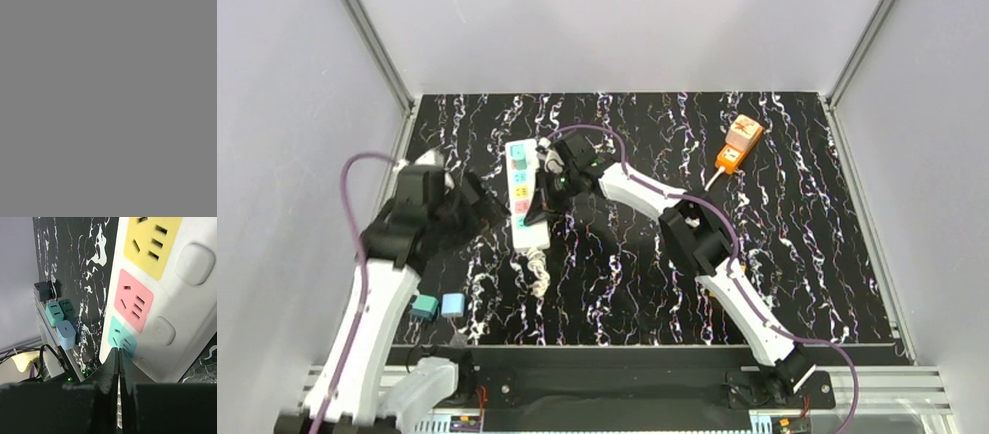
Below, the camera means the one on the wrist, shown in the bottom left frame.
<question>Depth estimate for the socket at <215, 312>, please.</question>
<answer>Around 7.4 centimeters.</answer>
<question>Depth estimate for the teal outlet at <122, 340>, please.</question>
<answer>Around 14.5 centimeters.</answer>
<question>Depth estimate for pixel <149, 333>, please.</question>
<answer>Around 11.2 centimeters.</answer>
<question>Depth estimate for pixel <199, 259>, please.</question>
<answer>Around 6.9 centimeters.</answer>
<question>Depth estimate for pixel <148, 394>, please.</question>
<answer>Around 3.2 centimeters.</answer>
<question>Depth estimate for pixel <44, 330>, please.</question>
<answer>Around 63.3 centimeters.</answer>
